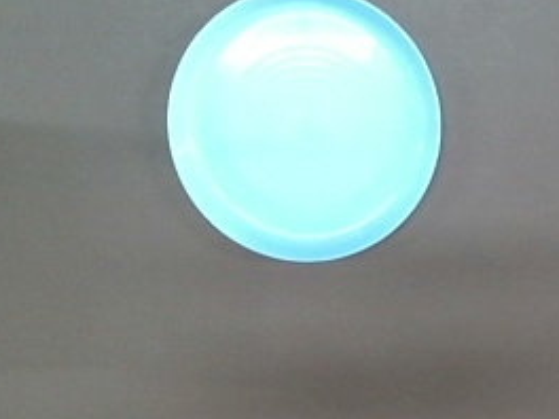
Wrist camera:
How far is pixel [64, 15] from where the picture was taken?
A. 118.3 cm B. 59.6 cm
B.
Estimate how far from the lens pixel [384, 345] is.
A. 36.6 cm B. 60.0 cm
B.
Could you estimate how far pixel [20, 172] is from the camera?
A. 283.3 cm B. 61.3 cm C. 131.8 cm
B.
